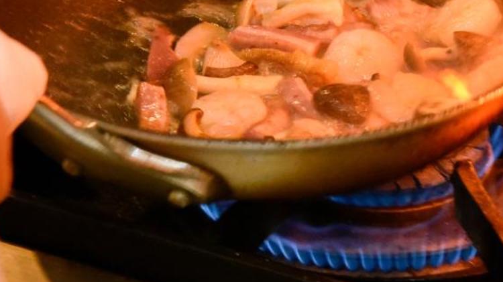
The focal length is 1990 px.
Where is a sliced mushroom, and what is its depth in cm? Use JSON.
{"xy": [294, 64], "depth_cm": 99.0}
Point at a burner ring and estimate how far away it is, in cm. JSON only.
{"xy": [428, 209], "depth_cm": 91.8}
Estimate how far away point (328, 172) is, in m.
0.842
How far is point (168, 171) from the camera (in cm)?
83.1
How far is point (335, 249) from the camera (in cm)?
89.4
